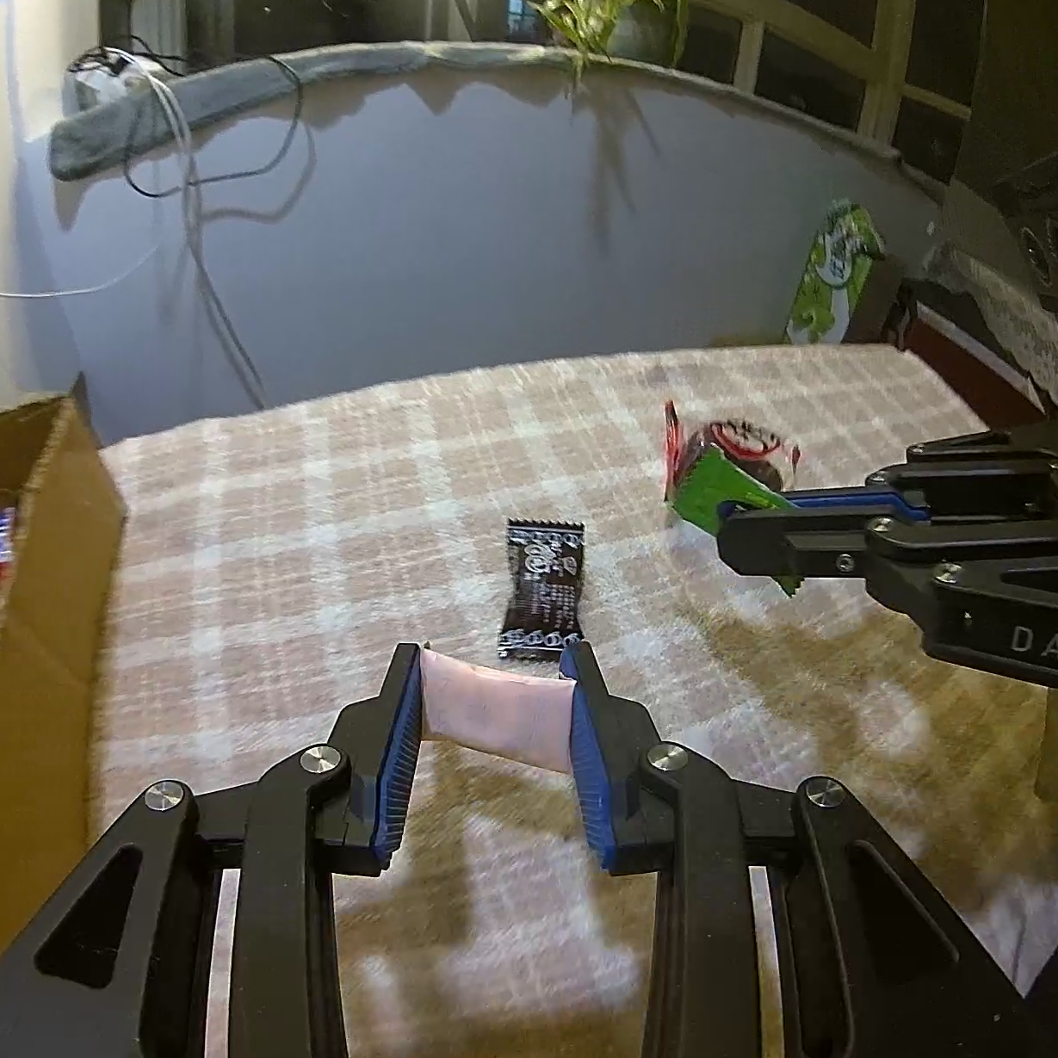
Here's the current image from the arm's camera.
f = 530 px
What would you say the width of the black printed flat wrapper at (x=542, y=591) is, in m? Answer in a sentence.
From the image, the width of the black printed flat wrapper at (x=542, y=591) is estimated at 0.023 m.
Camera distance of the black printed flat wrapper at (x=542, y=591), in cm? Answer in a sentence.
The range from the camera to the black printed flat wrapper at (x=542, y=591) is 17.1 cm.
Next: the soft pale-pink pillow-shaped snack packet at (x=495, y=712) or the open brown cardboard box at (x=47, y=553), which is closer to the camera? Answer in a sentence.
Comparing the soft pale-pink pillow-shaped snack packet at (x=495, y=712) with the open brown cardboard box at (x=47, y=553), the nearer to the camera is the soft pale-pink pillow-shaped snack packet.
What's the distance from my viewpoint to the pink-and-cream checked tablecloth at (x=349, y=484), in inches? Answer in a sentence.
In this image, the depth of the pink-and-cream checked tablecloth at (x=349, y=484) is roughly 8.4 in.
